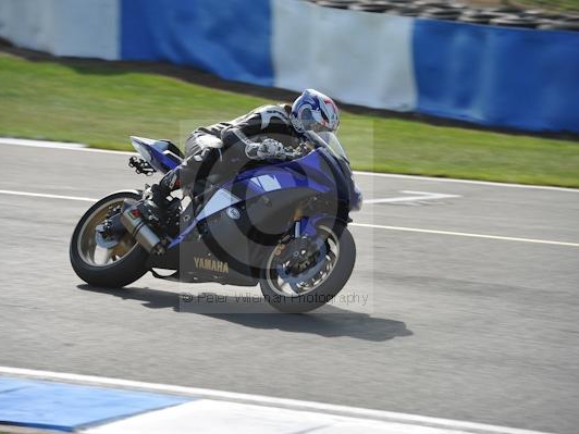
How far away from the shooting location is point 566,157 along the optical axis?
107 feet

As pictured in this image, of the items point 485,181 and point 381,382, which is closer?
point 381,382

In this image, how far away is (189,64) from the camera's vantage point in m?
40.0

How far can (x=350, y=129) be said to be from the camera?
113ft

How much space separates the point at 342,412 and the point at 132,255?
488 centimetres

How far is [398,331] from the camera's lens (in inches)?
597

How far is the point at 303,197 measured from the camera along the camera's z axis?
1503cm

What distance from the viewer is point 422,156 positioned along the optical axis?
31.9 meters

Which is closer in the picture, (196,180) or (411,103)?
(196,180)

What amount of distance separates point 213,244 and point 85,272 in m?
1.51

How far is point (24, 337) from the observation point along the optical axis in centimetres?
1418

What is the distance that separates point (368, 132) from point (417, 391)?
74.1ft

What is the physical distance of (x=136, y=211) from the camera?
53.5 ft

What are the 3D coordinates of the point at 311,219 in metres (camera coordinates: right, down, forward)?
(0.15, 0.01, 15.00)

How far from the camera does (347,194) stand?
1498 cm

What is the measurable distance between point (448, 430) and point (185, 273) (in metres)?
4.98

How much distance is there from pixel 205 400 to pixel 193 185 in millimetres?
4137

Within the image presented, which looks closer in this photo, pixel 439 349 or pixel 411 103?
pixel 439 349

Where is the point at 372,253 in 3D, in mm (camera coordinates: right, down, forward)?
(757, 337, 20067)

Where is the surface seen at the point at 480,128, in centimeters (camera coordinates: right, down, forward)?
(304, -140, 3517)

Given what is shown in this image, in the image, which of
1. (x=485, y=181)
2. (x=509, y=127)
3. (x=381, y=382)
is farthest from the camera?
(x=509, y=127)

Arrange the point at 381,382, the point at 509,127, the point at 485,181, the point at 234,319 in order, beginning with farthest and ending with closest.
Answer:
the point at 509,127 → the point at 485,181 → the point at 234,319 → the point at 381,382

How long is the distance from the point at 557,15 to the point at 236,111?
6463 mm
